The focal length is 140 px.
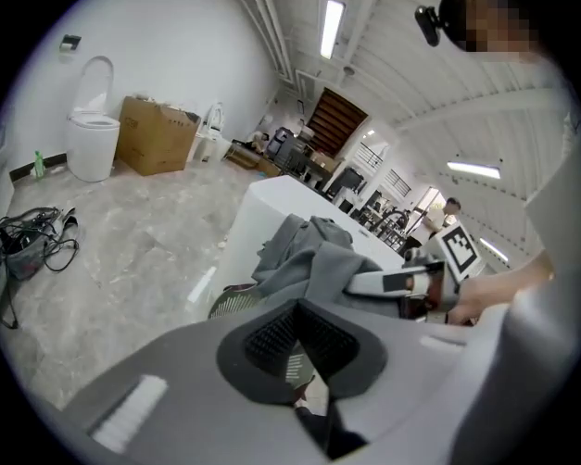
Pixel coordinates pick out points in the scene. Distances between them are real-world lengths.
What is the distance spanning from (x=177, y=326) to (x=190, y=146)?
1655 mm

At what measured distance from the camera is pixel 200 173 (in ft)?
4.81

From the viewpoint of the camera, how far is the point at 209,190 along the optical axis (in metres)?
1.30

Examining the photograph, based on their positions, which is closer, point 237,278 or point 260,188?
point 260,188

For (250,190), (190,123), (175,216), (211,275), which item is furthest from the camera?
(190,123)

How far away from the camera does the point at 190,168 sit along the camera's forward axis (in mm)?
1429

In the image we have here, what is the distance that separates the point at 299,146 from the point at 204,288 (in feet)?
10.67

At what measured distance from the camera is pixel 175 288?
505 mm

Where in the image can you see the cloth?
(308, 261)

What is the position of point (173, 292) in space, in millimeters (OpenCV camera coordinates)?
(-520, 267, 488)

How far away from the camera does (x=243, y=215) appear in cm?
38.8

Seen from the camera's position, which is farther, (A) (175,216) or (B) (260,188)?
(A) (175,216)

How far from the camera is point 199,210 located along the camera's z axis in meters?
0.99

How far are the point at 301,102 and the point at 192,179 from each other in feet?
14.29

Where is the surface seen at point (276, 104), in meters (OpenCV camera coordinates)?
(-0.435, -3.961, 3.393)

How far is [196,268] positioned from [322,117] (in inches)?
170.98

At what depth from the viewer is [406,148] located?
2424 mm

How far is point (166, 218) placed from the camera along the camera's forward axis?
2.440 ft
